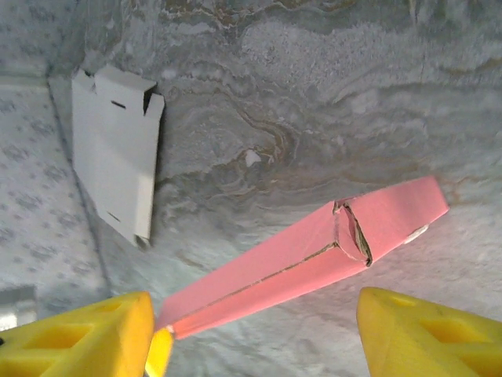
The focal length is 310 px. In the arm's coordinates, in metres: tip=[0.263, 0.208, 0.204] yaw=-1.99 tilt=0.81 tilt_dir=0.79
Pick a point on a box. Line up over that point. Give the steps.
Box: at (314, 252)
Going straight down, the gripper lands at: (331, 260)
Gap right in the image ≈ -0.008 m
Gap up in the image ≈ 0.002 m
Image right, in the arm's axes = (cos(yaw), sin(yaw)) = (cos(-1.99), sin(-1.99)) = (-0.407, -0.913)
Image up, in the arm's axes = (-sin(yaw), cos(yaw)) = (0.913, -0.407)
Move = gap right × image right + gap up × image up = -0.008 × (-0.407, -0.913) + 0.002 × (0.913, -0.407) = (0.005, 0.006) m
New position = tip + move = (0.263, 0.208) + (0.005, 0.006) = (0.268, 0.214) m
Distance to move = √(0.005² + 0.006²) = 0.008 m
Already lined up (within 0.02 m)? 0.008 < 0.02, so yes
